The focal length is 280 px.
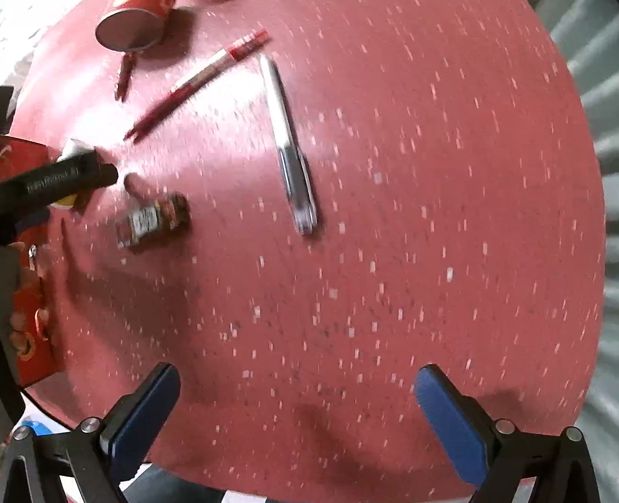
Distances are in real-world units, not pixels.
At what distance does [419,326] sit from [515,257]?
3.20 inches

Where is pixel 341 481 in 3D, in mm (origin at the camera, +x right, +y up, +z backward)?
(29, -182, -170)

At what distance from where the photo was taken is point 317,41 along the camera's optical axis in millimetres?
171

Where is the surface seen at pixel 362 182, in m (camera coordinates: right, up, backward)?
(0.033, 0.043, -0.169)

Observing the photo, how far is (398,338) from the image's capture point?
0.17 m

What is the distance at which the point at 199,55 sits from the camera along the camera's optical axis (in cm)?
18.8

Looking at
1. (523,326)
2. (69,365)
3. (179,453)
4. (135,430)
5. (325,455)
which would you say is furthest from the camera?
(69,365)

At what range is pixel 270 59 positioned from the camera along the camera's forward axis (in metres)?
0.18

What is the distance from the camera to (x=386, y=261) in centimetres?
16.7

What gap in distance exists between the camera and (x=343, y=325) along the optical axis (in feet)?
0.57

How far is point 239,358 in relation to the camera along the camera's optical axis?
0.19 meters

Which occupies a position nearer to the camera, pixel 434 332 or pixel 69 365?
pixel 434 332

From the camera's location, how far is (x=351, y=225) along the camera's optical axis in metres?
0.17

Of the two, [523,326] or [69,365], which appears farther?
[69,365]

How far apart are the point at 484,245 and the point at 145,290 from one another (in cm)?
24.9

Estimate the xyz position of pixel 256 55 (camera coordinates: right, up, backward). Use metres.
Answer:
(-0.039, 0.154, -0.180)

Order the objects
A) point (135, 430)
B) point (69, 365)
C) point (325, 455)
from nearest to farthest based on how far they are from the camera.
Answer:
point (135, 430)
point (325, 455)
point (69, 365)

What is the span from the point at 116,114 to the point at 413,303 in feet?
0.99

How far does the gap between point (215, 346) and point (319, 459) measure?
0.393ft

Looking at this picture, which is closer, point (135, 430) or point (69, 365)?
point (135, 430)

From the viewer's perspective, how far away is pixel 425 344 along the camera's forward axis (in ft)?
0.53

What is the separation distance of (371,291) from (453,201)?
3.01 inches

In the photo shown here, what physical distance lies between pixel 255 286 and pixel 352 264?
6.4 cm
